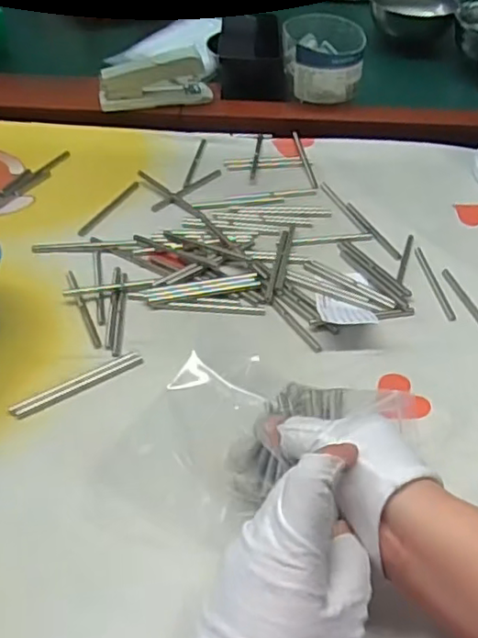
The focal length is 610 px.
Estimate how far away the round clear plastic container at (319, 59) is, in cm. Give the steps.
Endpoints: (324, 13), (324, 104)
Physical span ≈ 11.1 cm
Span in pixels = 104 − 13 = 91 px
Depth = focal length × physical span ÷ span in pixels = 610 × 11.1 ÷ 91 = 74.4 cm
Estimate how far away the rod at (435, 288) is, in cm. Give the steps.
Endpoints: (416, 247), (453, 321)
Physical span ≈ 7.4 cm
Span in pixels = √((453 − 416)² + (321 − 247)²) = 83 px
Depth = focal length × physical span ÷ span in pixels = 610 × 7.4 ÷ 83 = 54.4 cm
